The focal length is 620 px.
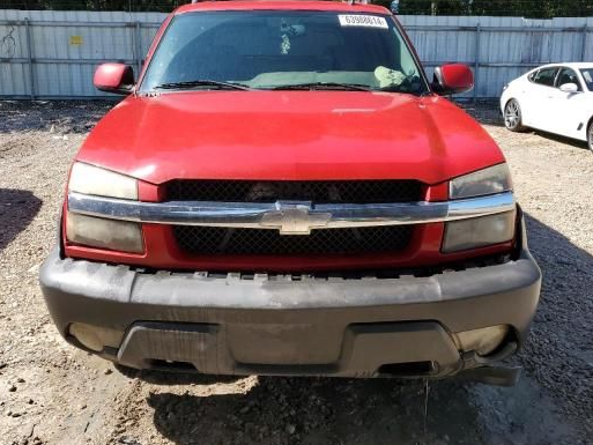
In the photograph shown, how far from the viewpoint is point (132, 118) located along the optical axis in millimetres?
2928

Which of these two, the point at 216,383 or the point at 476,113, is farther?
the point at 476,113

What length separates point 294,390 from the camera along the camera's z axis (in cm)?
320

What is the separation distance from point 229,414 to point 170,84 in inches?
71.6

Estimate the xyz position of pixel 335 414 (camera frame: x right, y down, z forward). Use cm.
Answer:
(19, 93, 302)

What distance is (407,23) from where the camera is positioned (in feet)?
53.1

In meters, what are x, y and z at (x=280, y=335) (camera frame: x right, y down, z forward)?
(-0.06, 0.41, 2.23)

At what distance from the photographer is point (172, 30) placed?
388cm

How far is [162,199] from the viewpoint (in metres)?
2.35

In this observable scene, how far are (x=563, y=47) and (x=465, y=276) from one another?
1688cm

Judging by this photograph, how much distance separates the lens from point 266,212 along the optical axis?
7.57ft

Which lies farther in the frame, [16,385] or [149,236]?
[16,385]

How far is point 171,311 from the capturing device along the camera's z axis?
2226 mm

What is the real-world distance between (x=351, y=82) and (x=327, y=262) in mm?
1525

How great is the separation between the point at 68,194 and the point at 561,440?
8.02 feet

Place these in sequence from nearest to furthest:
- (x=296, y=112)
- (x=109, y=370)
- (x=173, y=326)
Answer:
1. (x=173, y=326)
2. (x=296, y=112)
3. (x=109, y=370)

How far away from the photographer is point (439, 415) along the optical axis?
3036 mm

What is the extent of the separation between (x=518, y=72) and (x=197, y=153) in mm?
16333

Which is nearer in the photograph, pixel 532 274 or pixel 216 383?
pixel 532 274

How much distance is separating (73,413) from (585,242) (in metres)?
4.64

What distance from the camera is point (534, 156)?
9.99m

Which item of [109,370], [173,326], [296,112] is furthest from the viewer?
[109,370]

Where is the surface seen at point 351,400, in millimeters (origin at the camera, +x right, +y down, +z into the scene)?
(279, 895, 3136)
